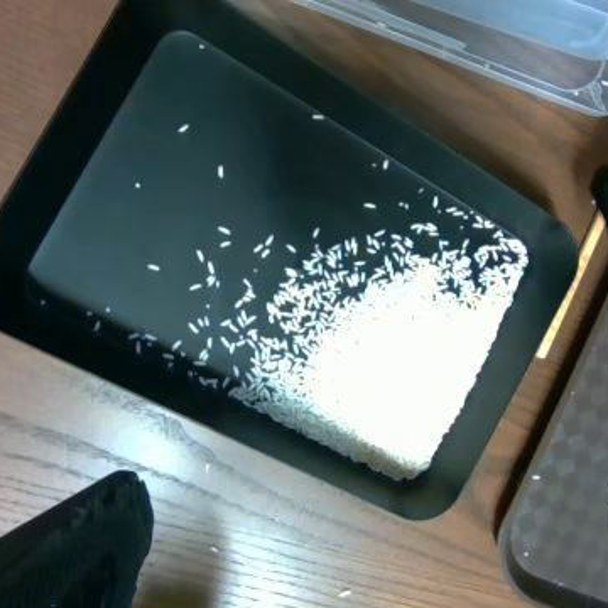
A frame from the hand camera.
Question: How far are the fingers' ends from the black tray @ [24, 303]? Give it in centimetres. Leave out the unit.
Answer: 26.8

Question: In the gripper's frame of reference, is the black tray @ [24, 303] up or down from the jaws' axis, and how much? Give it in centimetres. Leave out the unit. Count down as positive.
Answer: 5.2

